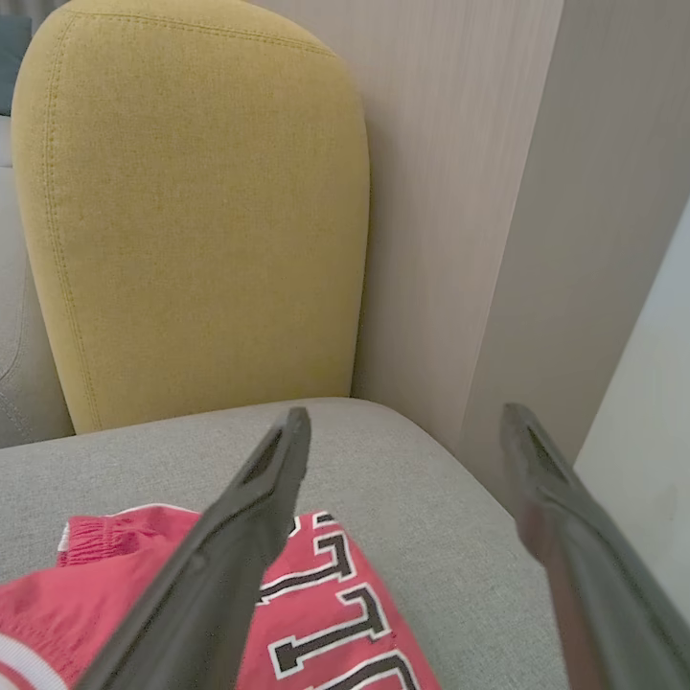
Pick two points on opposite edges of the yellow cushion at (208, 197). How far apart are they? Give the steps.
Real span ~ 29.2 cm
Edge pixels: (24, 224), (367, 175)
Apparent span = sqrt((367 - 24)**2 + (224 - 175)**2) = 346 px
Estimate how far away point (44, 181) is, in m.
0.35
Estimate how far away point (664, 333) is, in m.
0.50
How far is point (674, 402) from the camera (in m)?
0.50
